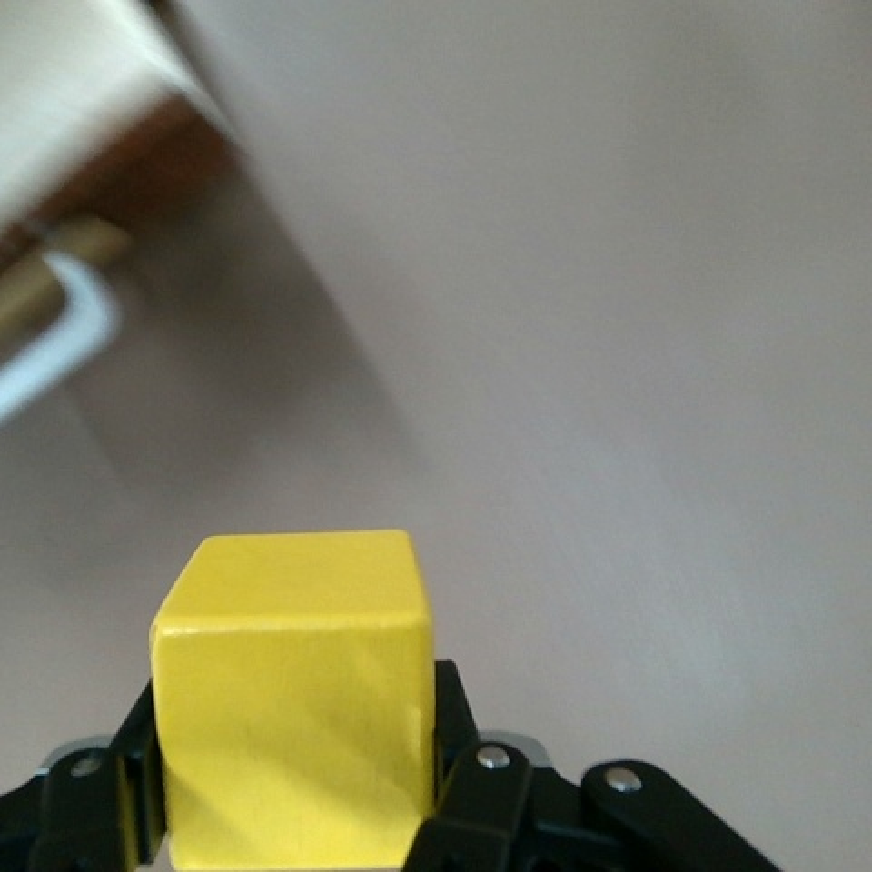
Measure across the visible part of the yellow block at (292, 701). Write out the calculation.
Actual span: about 4.9 cm
Endpoints: (157, 705), (433, 697)
Span in the image = sqrt((433 - 157)^2 + (705 - 697)^2) = 276 px
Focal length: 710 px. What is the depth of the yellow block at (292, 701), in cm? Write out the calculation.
Distance = focal length * actual span / span in the image = 710 * 4.9 / 276 = 12.6 cm
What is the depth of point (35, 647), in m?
0.465
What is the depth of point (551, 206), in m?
0.399
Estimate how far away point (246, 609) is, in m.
0.126
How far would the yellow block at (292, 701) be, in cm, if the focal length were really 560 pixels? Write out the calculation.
Distance = focal length * actual span / span in the image = 560 * 4.9 / 276 = 9.9 cm
